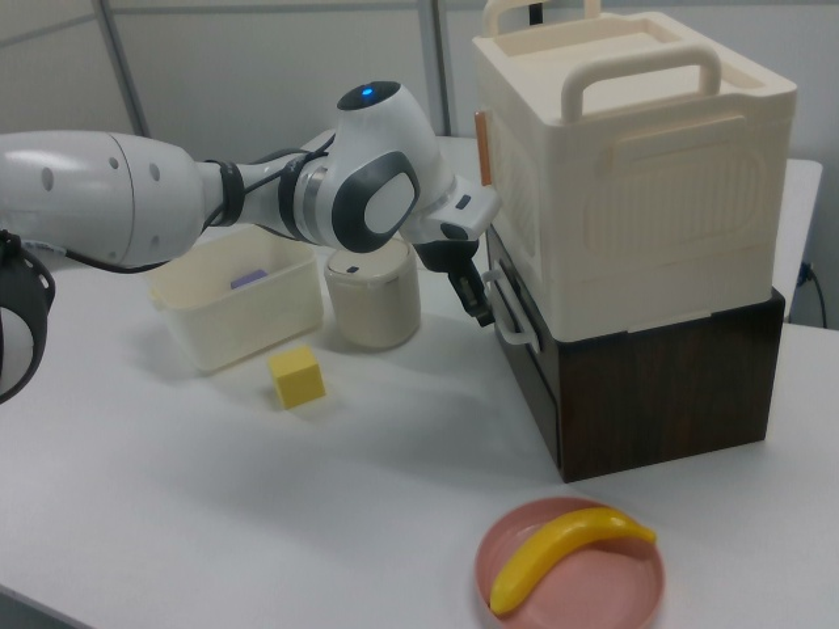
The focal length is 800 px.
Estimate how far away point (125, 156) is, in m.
0.61
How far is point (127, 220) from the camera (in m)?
0.61
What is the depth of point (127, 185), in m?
0.61
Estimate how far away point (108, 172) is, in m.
0.60
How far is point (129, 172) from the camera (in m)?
0.61
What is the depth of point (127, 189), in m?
0.61
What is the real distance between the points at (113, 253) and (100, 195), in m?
0.05
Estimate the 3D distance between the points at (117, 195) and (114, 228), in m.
0.03
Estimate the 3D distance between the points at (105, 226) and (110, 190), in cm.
2.7
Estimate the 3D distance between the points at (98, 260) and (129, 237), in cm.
3.0
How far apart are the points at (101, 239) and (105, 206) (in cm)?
2.6
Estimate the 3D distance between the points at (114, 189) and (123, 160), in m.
0.03
